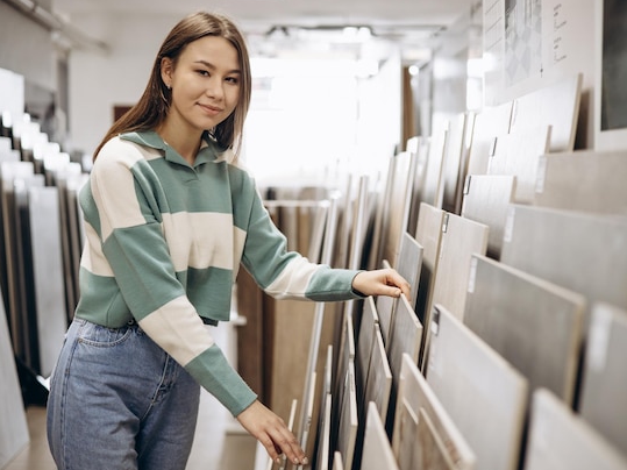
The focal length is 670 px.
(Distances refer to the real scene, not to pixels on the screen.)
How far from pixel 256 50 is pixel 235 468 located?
24.1 feet

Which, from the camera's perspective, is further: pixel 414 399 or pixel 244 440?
pixel 244 440

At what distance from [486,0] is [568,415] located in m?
1.78

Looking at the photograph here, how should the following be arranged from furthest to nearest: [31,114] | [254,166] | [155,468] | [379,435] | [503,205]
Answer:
1. [254,166]
2. [31,114]
3. [155,468]
4. [503,205]
5. [379,435]

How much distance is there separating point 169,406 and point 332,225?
1.29m

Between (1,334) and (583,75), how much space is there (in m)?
2.78

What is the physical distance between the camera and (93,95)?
9.07m

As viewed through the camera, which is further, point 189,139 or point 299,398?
point 299,398

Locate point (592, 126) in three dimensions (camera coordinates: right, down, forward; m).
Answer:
(0.53, -0.21, 1.29)

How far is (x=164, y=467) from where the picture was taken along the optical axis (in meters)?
1.56

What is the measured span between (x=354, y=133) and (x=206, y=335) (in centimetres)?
858

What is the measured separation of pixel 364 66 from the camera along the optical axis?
8.32 m

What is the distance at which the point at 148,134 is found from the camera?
1.44 meters

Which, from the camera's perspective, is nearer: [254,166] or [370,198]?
[370,198]

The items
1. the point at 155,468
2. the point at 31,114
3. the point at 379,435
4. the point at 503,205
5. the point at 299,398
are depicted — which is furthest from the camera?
the point at 31,114

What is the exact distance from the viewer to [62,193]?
14.3 ft

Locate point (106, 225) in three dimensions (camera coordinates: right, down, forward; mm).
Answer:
(-416, -20, 1339)

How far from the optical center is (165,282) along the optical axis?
1.32 m

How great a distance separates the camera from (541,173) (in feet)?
3.97

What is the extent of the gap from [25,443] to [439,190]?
2.40m

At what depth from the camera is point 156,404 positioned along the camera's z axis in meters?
1.49

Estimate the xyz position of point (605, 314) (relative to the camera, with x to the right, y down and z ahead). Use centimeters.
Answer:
(29, 8, 66)

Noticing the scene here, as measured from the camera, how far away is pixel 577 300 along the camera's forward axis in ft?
2.46
